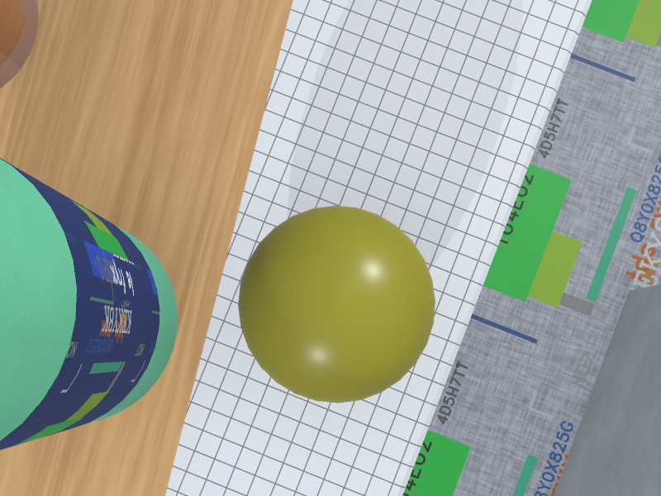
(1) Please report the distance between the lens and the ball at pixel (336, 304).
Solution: 311 mm
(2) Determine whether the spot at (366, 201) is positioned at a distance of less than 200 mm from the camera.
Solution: No
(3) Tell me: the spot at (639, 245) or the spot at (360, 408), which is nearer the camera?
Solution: The spot at (360, 408)
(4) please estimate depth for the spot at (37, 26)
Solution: 388 mm
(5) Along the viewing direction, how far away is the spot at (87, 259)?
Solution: 243 mm
